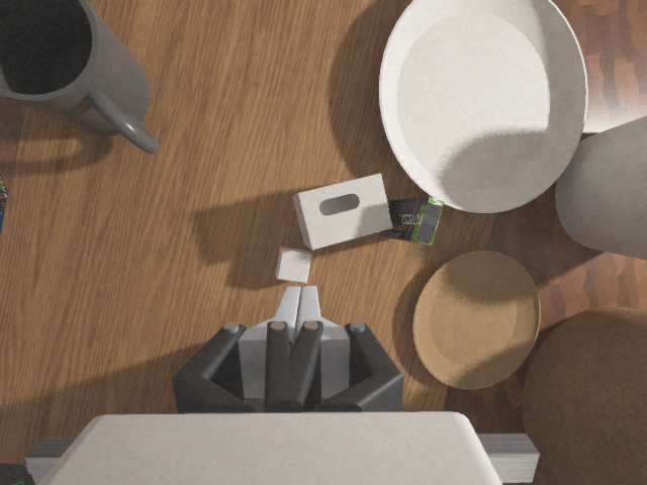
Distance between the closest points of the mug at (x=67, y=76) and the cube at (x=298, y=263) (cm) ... 10.9
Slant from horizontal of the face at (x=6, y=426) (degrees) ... 0
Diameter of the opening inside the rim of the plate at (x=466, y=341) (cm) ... 13.2
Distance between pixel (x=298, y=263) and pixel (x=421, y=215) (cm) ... 9.9
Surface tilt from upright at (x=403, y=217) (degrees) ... 0
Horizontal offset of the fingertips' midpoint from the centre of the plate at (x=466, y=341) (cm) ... 19.3
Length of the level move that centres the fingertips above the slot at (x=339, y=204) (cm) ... 6.2
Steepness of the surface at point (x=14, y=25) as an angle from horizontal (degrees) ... 90
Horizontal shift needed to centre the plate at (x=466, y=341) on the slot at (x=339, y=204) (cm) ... 18.2
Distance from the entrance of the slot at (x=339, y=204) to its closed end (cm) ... 1.8
